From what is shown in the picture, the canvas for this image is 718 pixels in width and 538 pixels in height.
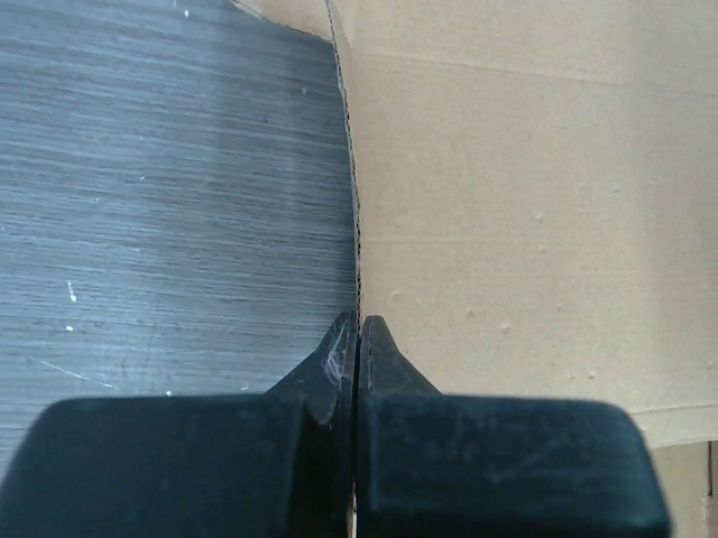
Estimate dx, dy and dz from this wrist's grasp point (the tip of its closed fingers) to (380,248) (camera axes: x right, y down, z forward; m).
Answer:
(0.013, -0.028, 0.068)

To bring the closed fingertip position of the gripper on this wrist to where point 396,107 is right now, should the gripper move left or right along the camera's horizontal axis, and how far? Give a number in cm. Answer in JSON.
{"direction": "right", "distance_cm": 2.0}

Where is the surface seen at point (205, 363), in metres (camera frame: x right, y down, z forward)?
(-0.077, 0.047, 0.220)

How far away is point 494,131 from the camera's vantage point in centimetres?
22.7

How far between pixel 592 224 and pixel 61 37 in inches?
11.11

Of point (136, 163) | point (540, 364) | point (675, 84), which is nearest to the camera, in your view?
point (136, 163)

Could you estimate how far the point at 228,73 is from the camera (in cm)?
21.5

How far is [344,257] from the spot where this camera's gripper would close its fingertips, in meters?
0.09

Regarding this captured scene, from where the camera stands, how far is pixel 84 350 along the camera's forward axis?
0.683ft

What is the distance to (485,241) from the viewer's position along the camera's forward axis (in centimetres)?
22.7

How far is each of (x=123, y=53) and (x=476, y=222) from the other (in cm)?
19.0

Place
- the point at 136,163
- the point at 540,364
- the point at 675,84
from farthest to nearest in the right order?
the point at 675,84 → the point at 540,364 → the point at 136,163

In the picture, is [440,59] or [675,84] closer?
[440,59]

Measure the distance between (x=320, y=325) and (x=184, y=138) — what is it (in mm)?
115

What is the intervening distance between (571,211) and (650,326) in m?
0.08

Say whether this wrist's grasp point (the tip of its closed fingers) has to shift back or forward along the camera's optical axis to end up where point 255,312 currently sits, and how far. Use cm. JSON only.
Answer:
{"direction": "forward", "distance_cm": 7.4}

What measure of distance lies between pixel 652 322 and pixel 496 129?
0.14 meters

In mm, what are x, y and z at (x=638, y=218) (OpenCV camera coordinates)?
(160, -31, 250)

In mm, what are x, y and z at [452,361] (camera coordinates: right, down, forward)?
(48, 46, 225)

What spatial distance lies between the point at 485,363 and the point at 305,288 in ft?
0.33

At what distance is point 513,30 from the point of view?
226 millimetres

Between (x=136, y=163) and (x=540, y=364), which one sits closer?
(x=136, y=163)

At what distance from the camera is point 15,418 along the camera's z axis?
20.4 centimetres

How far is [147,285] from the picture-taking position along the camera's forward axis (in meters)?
0.21

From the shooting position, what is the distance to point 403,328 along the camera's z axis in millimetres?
223

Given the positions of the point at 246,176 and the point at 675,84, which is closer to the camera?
the point at 246,176

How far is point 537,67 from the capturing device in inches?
9.06
